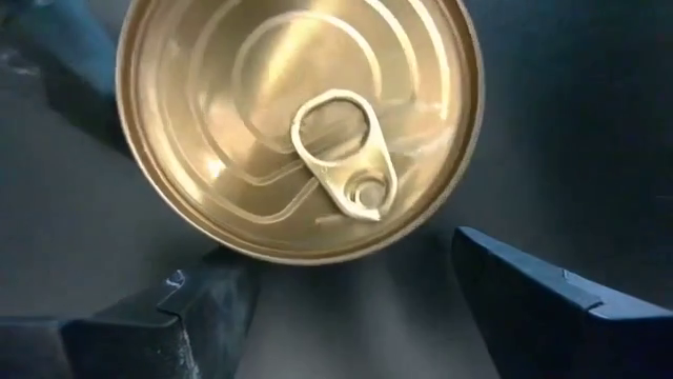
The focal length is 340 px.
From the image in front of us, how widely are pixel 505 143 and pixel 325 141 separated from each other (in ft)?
0.274

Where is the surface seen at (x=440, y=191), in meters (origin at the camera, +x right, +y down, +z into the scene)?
(0.026, 0.000, 0.087)

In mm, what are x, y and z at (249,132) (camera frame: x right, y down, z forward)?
(-22, -15, 88)

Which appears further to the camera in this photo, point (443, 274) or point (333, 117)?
point (443, 274)

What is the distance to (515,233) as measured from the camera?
0.131m

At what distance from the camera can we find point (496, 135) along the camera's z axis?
5.28 inches

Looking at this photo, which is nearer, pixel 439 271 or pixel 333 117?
pixel 333 117

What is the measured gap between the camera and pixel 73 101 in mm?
119

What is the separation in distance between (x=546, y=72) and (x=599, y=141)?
0.035 metres

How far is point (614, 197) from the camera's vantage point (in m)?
0.134

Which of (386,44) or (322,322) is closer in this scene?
(386,44)

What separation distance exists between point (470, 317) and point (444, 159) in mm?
69

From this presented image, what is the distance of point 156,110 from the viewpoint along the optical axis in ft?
0.272

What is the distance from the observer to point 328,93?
8.8 cm

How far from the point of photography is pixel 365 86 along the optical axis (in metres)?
0.090

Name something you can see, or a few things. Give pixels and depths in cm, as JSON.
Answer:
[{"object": "can", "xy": [294, 116], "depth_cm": 8.9}]

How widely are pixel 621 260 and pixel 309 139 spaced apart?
13.2 cm

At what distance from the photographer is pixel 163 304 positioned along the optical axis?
0.199ft
